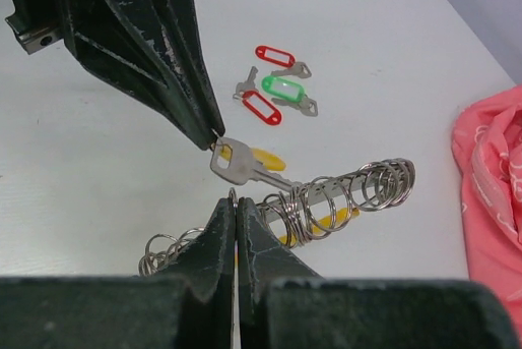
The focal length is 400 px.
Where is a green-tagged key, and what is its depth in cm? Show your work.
Pixel: (286, 90)
Edge pixels: (262, 81), (303, 96)
Size in the image = √((303 − 262)² + (96 − 81)²) = 44 px
Actual size ≈ 4.8 cm
Distance from the camera = focal length × actual size / size in the image = 400 × 4.8 / 44 = 43.6 cm
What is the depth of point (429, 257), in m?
0.36
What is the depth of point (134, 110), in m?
0.37
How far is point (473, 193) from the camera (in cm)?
40.5
